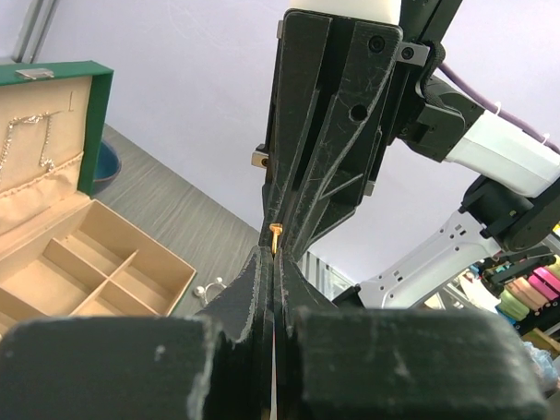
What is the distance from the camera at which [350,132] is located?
0.170 metres

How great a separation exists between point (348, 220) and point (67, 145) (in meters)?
0.592

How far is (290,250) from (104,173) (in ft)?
1.615

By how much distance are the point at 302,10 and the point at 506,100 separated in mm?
643

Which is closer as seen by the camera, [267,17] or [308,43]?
[308,43]

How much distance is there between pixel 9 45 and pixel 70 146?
1.550 feet

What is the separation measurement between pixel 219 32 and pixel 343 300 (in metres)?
0.533

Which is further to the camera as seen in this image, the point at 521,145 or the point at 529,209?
the point at 529,209

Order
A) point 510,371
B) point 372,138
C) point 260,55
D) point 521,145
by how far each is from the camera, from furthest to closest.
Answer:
point 260,55 > point 521,145 > point 372,138 > point 510,371

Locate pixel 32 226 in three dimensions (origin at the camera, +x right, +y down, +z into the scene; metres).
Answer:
(-0.265, 0.018, 0.384)

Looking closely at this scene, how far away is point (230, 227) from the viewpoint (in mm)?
751

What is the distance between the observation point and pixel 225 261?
65.5cm

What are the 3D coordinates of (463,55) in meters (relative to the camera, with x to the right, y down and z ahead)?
(0.330, -0.277, 0.645)

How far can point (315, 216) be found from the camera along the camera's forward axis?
0.171 m

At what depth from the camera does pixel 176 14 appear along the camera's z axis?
2.211 ft

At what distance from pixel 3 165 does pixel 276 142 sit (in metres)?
0.293

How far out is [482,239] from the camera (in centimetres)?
45.7

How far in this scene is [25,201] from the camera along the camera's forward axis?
0.362 m

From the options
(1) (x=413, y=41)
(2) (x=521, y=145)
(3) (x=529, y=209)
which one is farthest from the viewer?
(3) (x=529, y=209)

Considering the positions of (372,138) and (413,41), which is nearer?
(372,138)

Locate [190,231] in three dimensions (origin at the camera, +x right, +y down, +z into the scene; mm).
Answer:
(-162, 38, 654)

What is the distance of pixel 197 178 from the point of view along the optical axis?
79.2 cm

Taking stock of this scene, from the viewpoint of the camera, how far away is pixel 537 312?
388.9 cm
